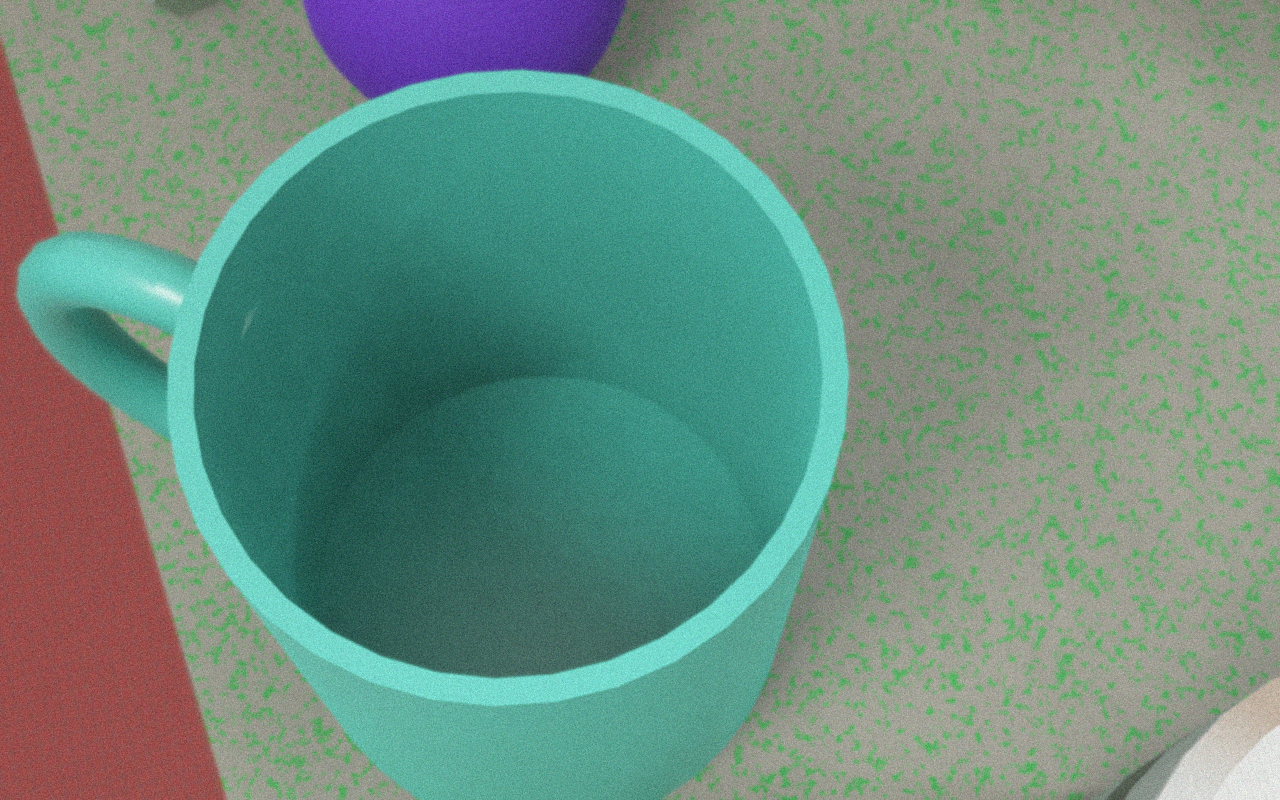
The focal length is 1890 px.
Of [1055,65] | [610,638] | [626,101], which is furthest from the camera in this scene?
[1055,65]

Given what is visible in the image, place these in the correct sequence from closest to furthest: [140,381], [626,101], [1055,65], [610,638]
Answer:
[626,101] < [140,381] < [610,638] < [1055,65]

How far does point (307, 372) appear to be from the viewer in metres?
0.268

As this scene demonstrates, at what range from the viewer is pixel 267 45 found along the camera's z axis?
0.349 m

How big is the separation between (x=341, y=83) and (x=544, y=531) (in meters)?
0.095

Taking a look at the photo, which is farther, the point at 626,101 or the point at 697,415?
the point at 697,415

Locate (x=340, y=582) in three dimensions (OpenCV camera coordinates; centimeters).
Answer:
(-4.9, 3.0, 30.9)

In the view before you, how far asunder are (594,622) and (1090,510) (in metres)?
0.086

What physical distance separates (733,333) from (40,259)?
94 mm

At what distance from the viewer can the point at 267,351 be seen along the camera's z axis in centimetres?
24.9

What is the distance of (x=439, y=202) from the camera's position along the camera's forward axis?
255 millimetres

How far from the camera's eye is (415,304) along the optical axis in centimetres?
28.1

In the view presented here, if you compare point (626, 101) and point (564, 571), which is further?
point (564, 571)

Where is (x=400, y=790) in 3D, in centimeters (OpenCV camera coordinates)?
(-3.8, 6.2, 30.1)

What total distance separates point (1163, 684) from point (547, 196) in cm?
13.3

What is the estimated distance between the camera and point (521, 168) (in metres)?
0.250

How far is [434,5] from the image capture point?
0.973ft

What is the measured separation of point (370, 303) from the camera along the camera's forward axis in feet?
0.890

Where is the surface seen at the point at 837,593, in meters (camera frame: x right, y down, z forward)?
(0.033, 0.032, 0.313)

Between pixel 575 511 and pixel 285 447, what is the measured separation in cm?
6.0

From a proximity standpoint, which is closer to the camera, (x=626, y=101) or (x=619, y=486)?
(x=626, y=101)

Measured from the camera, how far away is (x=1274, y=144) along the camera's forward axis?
343mm

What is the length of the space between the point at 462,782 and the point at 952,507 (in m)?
0.103
